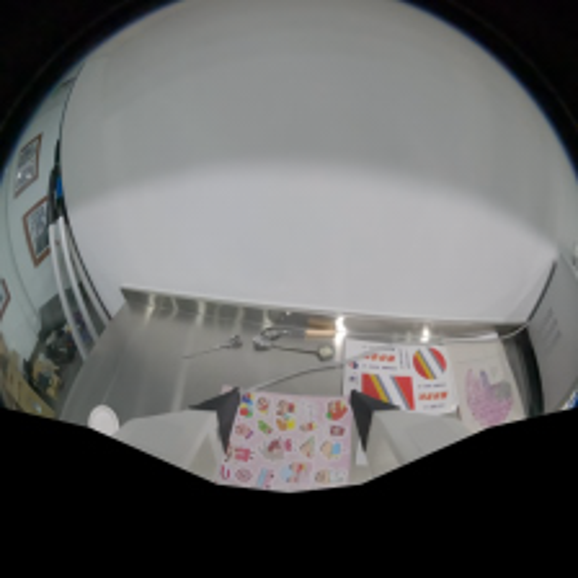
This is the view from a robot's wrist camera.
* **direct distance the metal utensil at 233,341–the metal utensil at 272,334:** 7.6 cm
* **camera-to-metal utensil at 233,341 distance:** 41.7 cm
